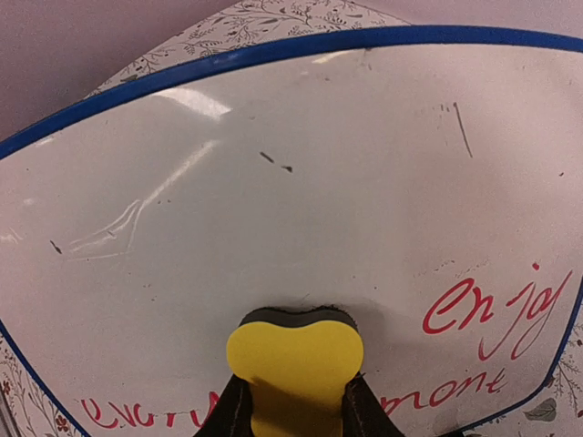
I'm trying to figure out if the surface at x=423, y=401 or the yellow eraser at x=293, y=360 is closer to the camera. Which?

yellow eraser at x=293, y=360

